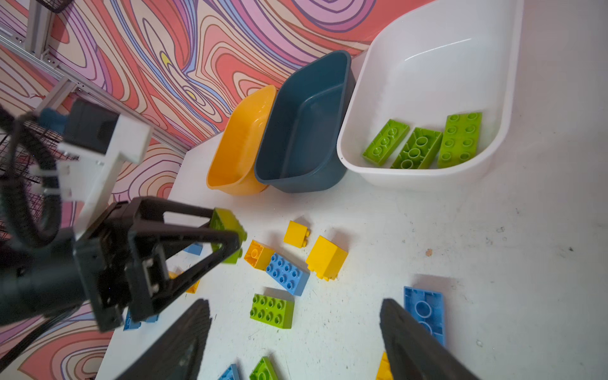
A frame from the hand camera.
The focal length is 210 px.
**Question:** Imagine arms parked at each side of the frame. Which arm, right or left, would need to stretch more to reach the white tub at pixel <440, 65>?
**Answer:** left

**Question:** After spinning the image a half circle, would the green brick at pixel <463, 125> lie left or right of centre?
**Answer:** left

**Question:** If the aim is to nudge the blue brick at pixel <290, 276> so it ends up further from the green brick at pixel <463, 125>, should the gripper contact the blue brick at pixel <290, 276> on its right or left side from the camera's perspective?
**Answer:** right

**Question:** On which side should I place a label so it stays clear of the white tub at pixel <440, 65>, left or right?
**Answer:** left

